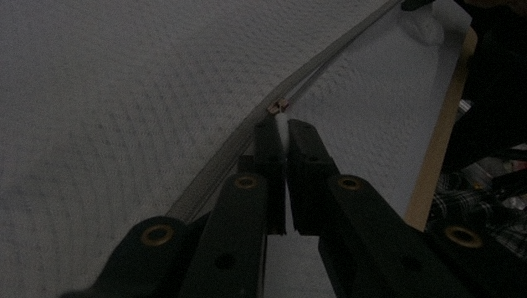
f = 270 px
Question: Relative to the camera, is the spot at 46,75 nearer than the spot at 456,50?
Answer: yep

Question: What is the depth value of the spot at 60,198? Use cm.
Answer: The spot at 60,198 sits about 11.3 centimetres away.

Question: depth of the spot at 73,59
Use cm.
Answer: It's about 14.3 centimetres away.

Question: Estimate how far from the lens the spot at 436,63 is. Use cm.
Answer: Looks like 27.3 centimetres.

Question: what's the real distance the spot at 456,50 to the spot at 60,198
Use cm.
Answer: ~40.6 centimetres

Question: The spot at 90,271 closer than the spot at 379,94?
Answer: yep

